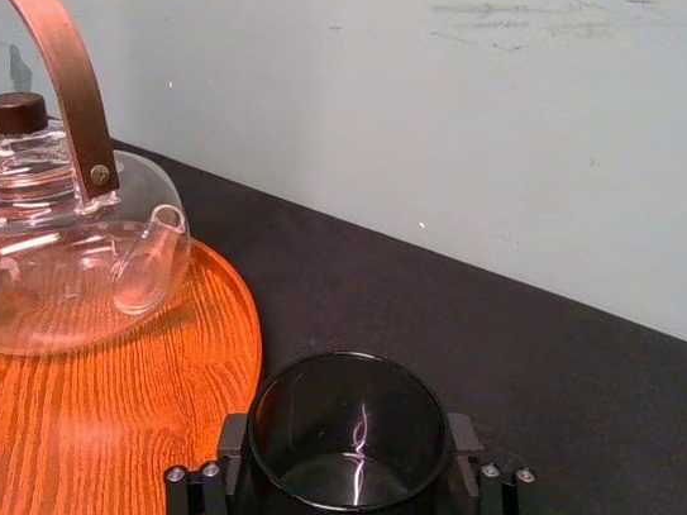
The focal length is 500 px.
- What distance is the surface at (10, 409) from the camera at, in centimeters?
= 22.9
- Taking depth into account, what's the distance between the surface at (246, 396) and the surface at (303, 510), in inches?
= 4.0
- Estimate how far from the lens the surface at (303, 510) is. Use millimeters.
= 145
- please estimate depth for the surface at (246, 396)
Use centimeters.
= 23.8
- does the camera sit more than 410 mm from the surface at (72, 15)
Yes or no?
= Yes
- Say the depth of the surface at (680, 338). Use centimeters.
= 30.5
